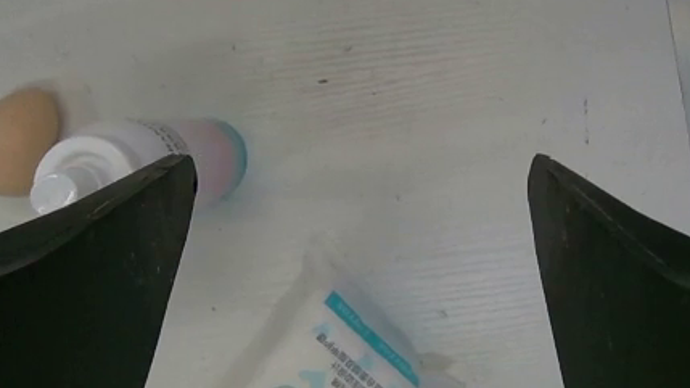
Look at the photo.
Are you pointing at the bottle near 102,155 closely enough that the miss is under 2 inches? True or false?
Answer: False
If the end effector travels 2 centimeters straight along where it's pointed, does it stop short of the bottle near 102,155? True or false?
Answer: True
